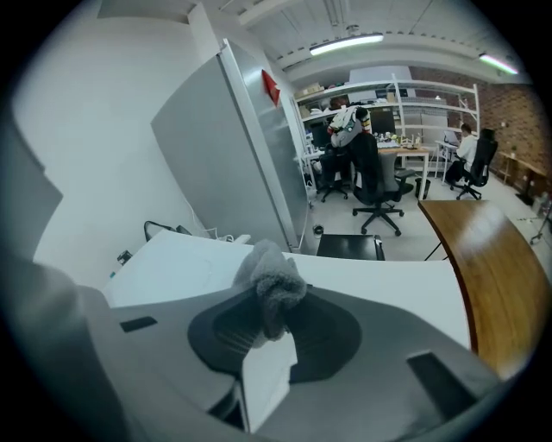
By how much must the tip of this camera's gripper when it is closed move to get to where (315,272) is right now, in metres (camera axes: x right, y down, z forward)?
(0.124, 0.107, 0.260)

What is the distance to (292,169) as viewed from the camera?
62.7 cm

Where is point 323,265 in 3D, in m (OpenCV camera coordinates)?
(0.147, 0.143, 0.376)

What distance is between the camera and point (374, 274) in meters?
0.290

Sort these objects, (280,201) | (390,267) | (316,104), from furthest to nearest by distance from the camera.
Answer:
(316,104) > (280,201) > (390,267)

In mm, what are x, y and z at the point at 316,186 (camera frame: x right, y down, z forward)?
(757, -630, 2367)

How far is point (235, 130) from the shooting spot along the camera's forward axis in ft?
1.189

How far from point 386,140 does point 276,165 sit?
226.3 centimetres

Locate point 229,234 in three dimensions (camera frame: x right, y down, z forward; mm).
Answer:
(-255, 84, 690)

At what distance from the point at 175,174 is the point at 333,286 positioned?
81.0cm

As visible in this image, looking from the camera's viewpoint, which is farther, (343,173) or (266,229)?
(343,173)

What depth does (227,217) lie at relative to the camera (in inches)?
24.10

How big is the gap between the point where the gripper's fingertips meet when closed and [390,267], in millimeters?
383

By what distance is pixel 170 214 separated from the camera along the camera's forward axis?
0.613 metres

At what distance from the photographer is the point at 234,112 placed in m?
0.326

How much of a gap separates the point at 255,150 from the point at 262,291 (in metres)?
0.405

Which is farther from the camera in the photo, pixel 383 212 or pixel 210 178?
pixel 383 212

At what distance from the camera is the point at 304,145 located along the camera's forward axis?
7.334 feet

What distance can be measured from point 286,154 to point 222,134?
28.9cm

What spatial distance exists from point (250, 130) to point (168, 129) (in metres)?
0.409

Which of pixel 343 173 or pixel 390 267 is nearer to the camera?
pixel 390 267

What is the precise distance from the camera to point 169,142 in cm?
43.8

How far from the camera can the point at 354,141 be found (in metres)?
0.902

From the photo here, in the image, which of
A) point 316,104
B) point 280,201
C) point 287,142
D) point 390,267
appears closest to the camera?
point 390,267

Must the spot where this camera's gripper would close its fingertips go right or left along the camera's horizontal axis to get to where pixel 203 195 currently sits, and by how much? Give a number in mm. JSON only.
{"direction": "left", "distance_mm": 345}

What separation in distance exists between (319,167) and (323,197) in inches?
22.16

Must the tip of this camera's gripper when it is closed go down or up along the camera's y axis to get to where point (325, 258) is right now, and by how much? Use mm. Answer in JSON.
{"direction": "down", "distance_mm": 74}
